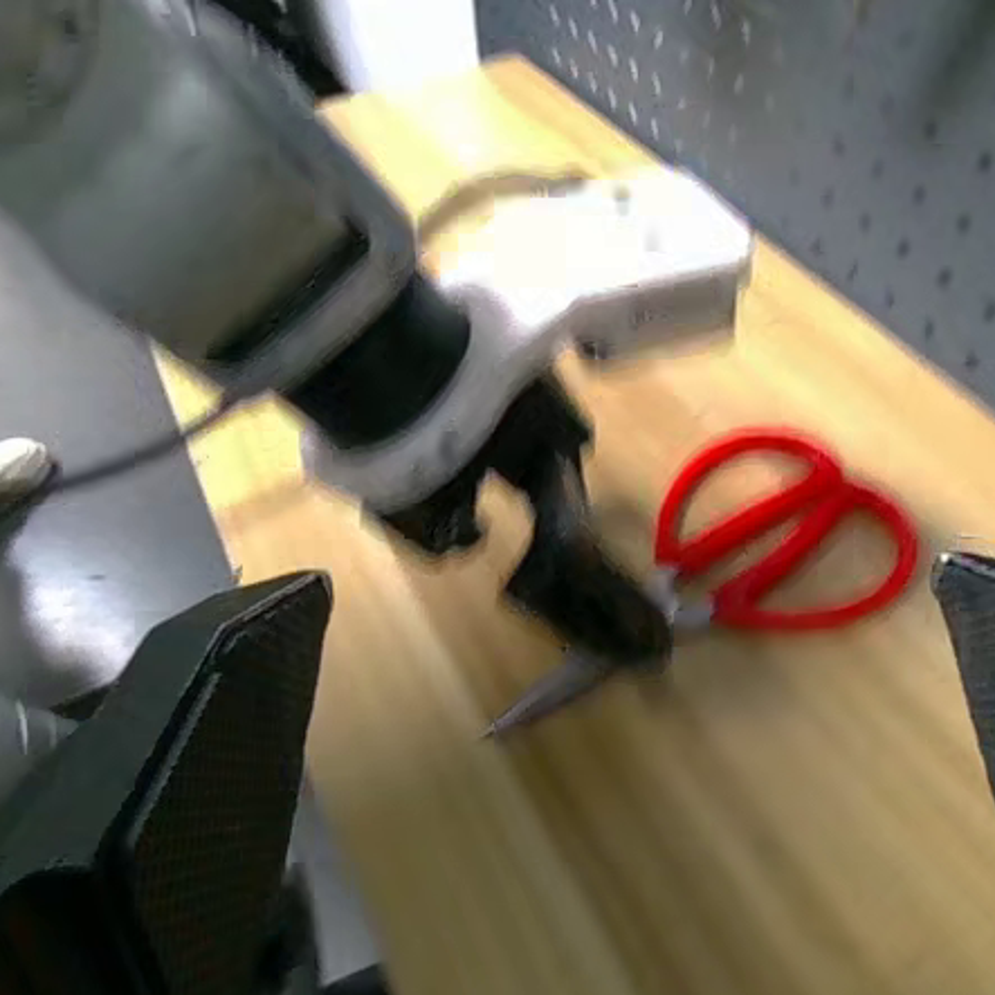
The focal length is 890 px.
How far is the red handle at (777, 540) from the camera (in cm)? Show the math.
Actual span ~ 8.7 cm
Edge pixels: (684, 467), (870, 612)
Apparent span = sqrt((870 - 684)**2 + (612 - 467)**2) = 236 px
Distance = focal length * actual span / apparent span = 890 * 8.7 / 236 = 32.8 cm
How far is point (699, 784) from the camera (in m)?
0.257
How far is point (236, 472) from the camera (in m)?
0.351
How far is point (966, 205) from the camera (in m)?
0.332
